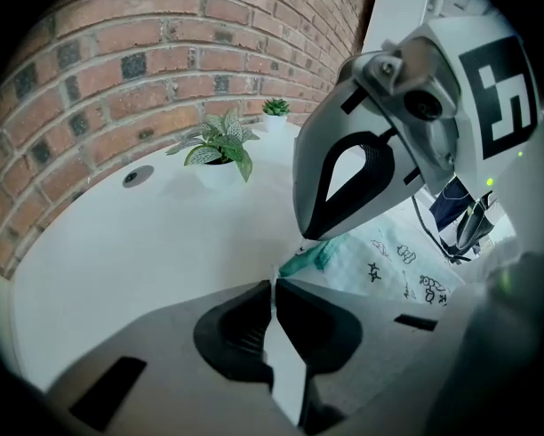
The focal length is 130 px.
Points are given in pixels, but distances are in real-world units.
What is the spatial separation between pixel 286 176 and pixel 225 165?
0.350 ft

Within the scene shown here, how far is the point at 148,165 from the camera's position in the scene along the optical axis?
0.182 meters

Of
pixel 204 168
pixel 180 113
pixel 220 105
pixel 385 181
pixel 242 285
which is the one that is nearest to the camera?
pixel 385 181

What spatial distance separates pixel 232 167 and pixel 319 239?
0.373 feet

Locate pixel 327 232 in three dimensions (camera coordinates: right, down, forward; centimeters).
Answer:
(4.6, 1.2, 10.6)

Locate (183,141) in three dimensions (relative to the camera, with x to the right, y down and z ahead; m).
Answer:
(-0.083, -0.071, 0.102)

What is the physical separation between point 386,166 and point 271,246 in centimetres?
11.5

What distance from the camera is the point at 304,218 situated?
0.335ft

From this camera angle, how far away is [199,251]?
11.7cm

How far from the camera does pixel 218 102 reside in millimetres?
246

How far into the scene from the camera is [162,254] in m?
0.107

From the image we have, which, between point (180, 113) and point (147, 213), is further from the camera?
point (180, 113)

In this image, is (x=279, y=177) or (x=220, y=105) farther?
(x=220, y=105)

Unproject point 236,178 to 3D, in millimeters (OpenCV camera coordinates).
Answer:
(-42, -47, 151)

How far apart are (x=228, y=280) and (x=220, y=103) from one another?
0.370 meters

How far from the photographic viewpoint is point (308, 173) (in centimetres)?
8.1

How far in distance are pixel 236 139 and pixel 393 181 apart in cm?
13.1

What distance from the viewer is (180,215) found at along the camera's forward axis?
0.446 ft

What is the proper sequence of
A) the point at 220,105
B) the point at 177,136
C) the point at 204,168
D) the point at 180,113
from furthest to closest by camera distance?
the point at 220,105
the point at 177,136
the point at 180,113
the point at 204,168

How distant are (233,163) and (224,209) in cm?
5.3

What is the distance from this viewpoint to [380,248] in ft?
0.376

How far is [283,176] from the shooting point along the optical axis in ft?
0.675

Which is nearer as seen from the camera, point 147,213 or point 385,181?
point 385,181
